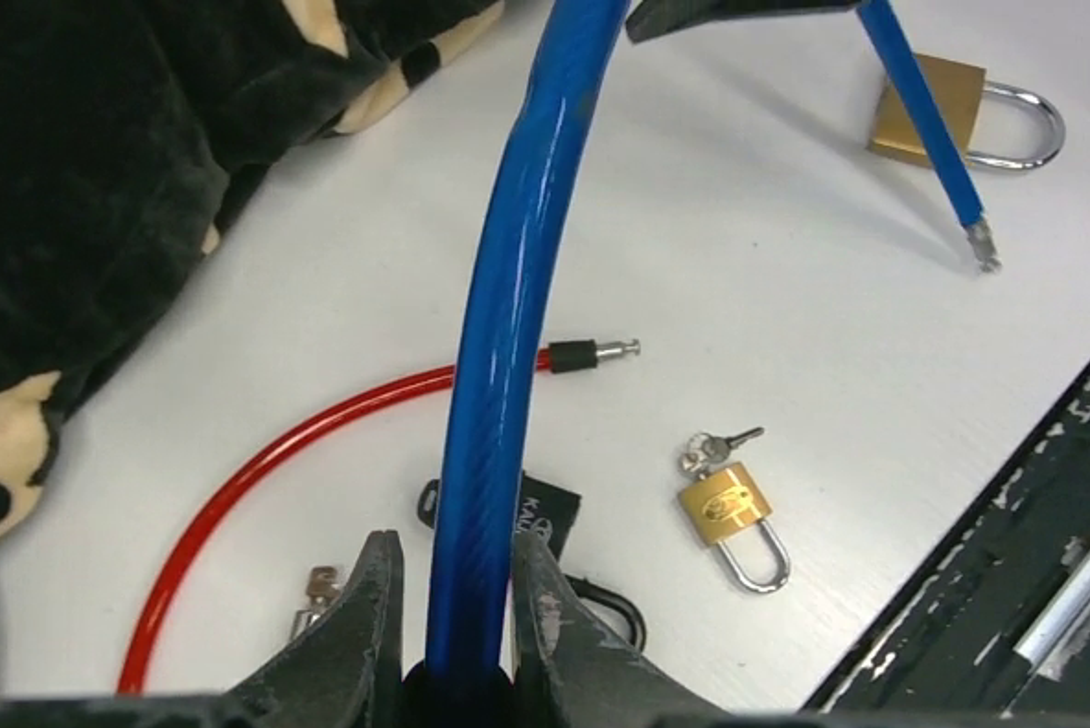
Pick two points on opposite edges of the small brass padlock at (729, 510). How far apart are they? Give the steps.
Real size ≈ 7.8 cm
Opposite edges: (714, 438), (746, 587)
Size in the image = √((746 - 714)² + (587 - 438)²) = 152 px
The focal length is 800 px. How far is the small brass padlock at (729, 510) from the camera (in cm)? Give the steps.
Depth = focal length · real size / size in the image = 800 · 7.8 / 152 = 41.1 cm
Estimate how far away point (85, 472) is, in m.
0.452
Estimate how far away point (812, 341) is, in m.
0.432
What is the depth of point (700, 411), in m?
0.427
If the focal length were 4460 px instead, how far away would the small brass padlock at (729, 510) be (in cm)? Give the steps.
Depth = focal length · real size / size in the image = 4460 · 7.8 / 152 = 228.9 cm
